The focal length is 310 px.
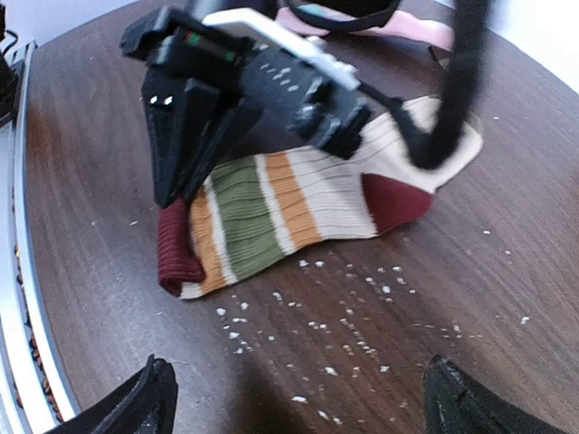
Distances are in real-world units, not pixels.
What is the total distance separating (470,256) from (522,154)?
0.14 metres

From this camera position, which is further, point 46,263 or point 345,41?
point 345,41

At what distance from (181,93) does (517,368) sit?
9.56 inches

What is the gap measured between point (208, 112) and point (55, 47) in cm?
46.9

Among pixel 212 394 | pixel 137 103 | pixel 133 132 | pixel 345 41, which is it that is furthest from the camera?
pixel 345 41

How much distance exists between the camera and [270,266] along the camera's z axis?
0.562 feet

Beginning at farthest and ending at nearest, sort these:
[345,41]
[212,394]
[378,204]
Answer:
[345,41], [378,204], [212,394]

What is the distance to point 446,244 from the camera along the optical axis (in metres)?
0.18

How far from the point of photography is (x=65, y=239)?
0.17 metres

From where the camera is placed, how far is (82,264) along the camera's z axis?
6.52 inches

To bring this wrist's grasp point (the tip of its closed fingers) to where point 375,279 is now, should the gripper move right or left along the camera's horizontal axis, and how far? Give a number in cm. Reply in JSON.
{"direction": "right", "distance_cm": 4.5}

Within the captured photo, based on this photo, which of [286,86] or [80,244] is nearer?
[286,86]

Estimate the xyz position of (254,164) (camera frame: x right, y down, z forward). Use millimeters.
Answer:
(-26, -33, 198)

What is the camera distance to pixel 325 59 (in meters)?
0.09

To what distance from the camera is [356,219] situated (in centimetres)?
18.3

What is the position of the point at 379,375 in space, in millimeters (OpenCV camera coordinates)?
(44, 83, 140)

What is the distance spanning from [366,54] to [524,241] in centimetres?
24.8

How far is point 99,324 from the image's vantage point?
14.7cm

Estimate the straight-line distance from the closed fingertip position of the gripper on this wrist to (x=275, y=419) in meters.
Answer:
0.06

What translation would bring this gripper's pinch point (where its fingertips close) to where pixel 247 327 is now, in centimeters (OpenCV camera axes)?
(-2.6, 0.4, 6.0)

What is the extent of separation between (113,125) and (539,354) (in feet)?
1.23

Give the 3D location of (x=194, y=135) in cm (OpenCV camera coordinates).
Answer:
(-5.2, -4.2, 15.3)

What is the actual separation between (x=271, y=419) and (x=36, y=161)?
0.945 feet

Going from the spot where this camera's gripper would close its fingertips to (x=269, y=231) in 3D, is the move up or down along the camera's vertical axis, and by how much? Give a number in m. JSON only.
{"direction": "up", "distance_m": 0.045}

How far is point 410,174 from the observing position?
20.9cm

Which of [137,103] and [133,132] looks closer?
[133,132]

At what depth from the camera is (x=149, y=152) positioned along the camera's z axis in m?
0.22
